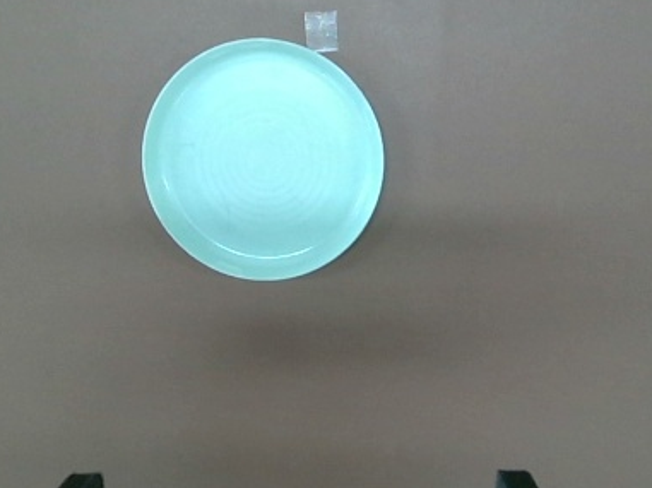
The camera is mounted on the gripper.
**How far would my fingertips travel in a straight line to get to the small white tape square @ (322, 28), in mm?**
405

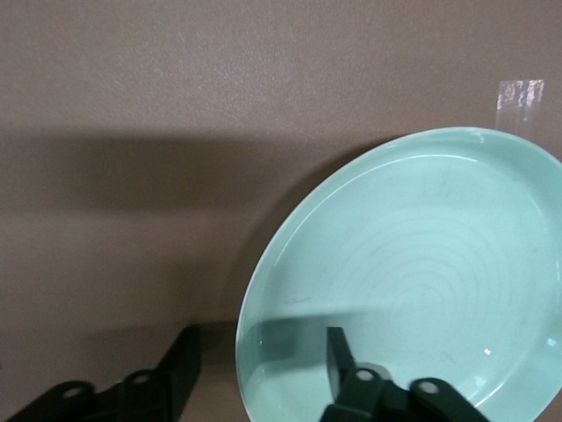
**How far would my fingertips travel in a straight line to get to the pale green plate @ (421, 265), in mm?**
86

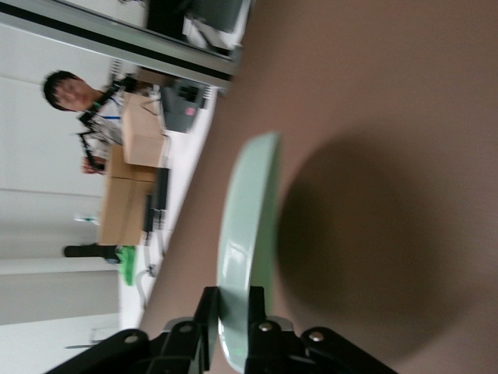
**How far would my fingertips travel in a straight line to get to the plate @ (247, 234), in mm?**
40

